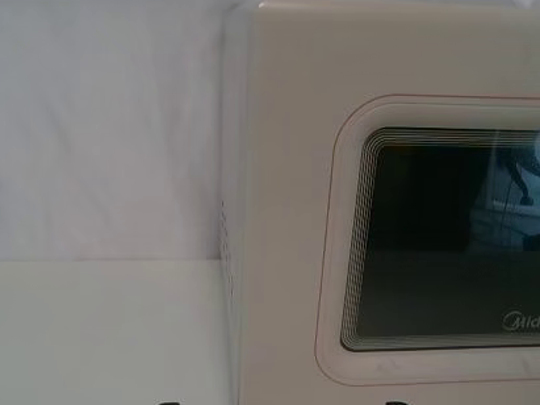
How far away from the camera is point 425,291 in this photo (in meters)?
0.281

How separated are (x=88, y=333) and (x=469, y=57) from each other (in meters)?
0.337

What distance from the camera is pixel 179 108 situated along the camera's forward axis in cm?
50.9

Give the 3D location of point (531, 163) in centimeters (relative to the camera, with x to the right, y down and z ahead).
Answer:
(13.0, -1.9, 26.5)

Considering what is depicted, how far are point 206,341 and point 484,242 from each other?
0.231 meters

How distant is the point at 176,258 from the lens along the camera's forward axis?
55.5 centimetres

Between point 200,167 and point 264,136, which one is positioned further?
point 200,167

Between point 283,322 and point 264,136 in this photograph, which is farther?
point 283,322

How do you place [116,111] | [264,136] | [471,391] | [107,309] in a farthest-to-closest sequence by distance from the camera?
[116,111] → [107,309] → [471,391] → [264,136]

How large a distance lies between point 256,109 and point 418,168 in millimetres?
85

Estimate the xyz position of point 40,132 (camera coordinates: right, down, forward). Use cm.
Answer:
(-21.8, -6.7, 49.2)

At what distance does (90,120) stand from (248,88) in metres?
0.313

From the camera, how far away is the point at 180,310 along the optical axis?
1.489ft

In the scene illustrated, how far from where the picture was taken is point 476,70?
23.9cm

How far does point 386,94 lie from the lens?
0.237 m

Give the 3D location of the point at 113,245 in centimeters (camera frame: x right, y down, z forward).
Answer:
(-16.4, 4.5, 54.0)

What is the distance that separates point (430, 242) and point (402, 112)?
73 millimetres

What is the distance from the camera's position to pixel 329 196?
250mm

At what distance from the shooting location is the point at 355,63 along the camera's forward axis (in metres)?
0.231

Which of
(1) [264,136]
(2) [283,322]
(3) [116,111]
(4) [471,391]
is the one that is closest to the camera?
(1) [264,136]

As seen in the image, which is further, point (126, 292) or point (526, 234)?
point (126, 292)

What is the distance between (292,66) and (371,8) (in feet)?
0.133

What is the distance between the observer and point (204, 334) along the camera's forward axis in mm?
420
